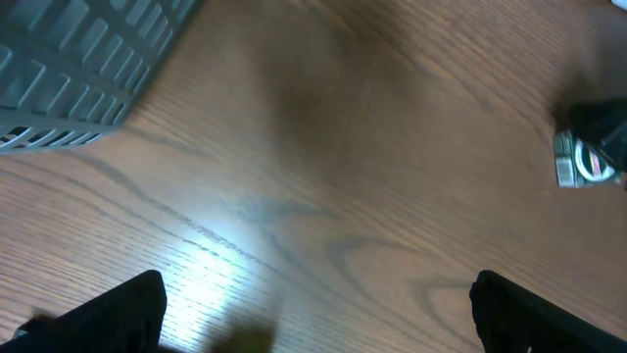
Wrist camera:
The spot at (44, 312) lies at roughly 12 in from the camera.
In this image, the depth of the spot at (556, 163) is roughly 15 in.
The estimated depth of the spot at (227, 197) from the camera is 13 in.
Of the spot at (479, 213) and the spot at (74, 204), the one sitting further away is the spot at (479, 213).
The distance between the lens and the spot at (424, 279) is 14 in.
